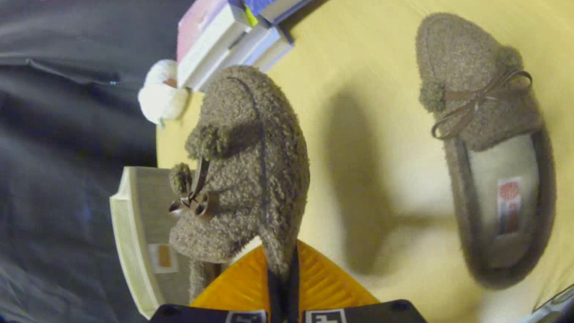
Taking the spot at pixel 491,211 as the closer one, how much farther is the yellow table at pixel 376,61? Tell me briefly. About 7.9 cm further away.
Taking the spot at pixel 339,292 as the closer one, how much farther is the spot at pixel 167,113? Tell me briefly. About 43.7 cm further away.
Taking the pale slatted box at pixel 141,236 as the closer one, how much farther is the spot at pixel 133,86? Tell me briefly. About 56.3 cm further away.
For this image, is the spot at pixel 362,236 less than 50 cm away from the camera? Return a boolean. True
Quick check: how far is the yellow table at pixel 376,61 from the spot at pixel 416,18? Tell me briefly. Roughly 8.3 cm in a straight line.
Camera distance of the spot at pixel 358,83? Answer in a sentence. It's about 25.6 cm away.
